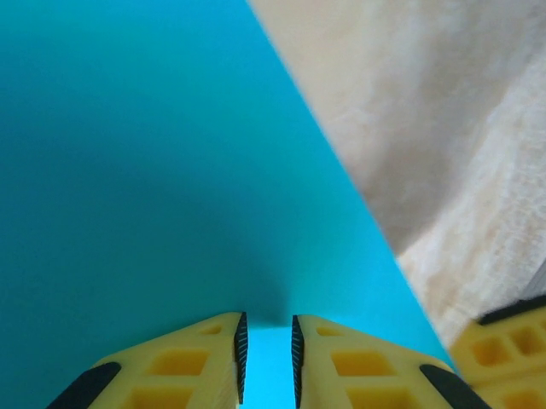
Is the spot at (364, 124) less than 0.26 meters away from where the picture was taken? yes
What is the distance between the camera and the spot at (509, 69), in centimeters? It's 19.6 centimeters away.
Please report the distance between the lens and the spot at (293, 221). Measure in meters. 0.104 meters.
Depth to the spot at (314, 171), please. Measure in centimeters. It's about 10.5 centimeters away.
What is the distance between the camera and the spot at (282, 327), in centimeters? The depth is 10.9 centimeters.
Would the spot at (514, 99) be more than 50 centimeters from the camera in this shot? no
